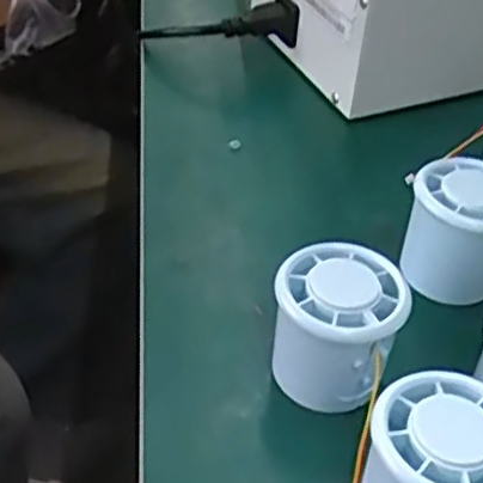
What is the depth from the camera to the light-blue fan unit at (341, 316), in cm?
36.4
